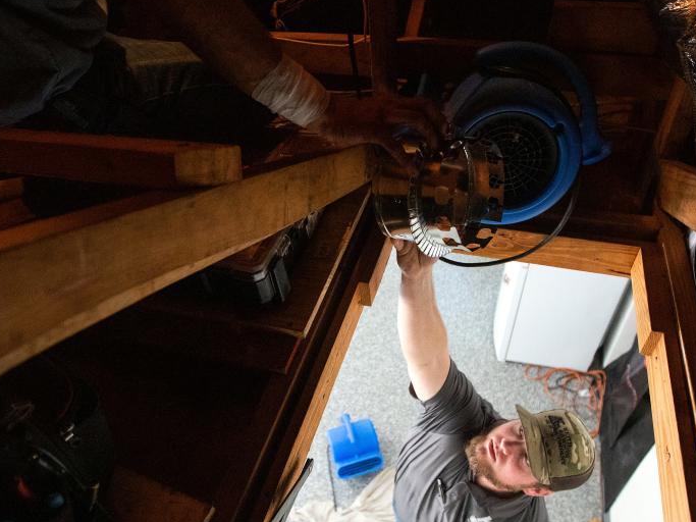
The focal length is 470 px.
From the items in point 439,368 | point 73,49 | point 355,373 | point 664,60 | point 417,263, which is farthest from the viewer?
point 355,373

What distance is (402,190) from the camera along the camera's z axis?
965 mm

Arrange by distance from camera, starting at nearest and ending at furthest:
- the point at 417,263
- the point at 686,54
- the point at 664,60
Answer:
the point at 686,54
the point at 664,60
the point at 417,263

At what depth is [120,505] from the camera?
30.6 inches

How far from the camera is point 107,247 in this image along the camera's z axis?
0.34 m

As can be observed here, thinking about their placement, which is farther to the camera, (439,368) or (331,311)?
(439,368)

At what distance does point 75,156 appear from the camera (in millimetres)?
430

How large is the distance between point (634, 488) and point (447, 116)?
1.91 metres

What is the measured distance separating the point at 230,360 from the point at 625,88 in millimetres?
1229

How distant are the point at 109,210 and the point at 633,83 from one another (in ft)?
4.52

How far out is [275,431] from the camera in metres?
0.99

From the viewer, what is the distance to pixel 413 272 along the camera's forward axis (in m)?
1.52

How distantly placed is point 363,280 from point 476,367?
2133 mm

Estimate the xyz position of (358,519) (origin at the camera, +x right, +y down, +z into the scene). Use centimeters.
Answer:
(5, 137, 243)

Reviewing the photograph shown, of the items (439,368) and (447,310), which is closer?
(439,368)

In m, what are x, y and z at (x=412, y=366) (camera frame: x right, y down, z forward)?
(0.24, 0.41, 1.81)

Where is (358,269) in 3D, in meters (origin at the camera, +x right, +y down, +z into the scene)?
(0.03, 0.02, 1.30)

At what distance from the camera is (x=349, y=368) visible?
313cm

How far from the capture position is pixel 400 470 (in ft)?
6.77

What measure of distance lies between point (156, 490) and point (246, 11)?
0.87 meters

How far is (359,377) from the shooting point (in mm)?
3094

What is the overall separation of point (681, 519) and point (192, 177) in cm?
97

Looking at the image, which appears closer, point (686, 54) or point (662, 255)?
point (686, 54)
